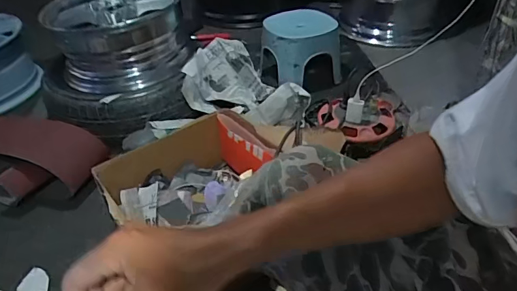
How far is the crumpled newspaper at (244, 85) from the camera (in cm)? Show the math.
Opposite edges: (182, 94), (309, 94)
True span ≈ 38.1 cm
Span in pixels = 309 − 182 = 127 px
Focal length ≈ 410 px
Depth = focal length × true span / span in pixels = 410 × 38.1 / 127 = 123.0 cm
